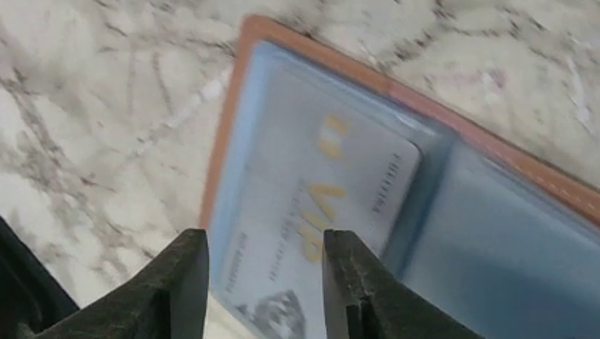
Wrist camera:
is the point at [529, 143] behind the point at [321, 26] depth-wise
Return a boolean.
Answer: False
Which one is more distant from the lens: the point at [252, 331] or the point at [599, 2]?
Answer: That would be the point at [252, 331].
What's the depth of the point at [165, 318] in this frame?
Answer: It's about 9.4 cm away.
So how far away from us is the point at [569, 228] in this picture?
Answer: That's 14.1 cm.
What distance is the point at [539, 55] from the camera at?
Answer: That's 14.5 cm.
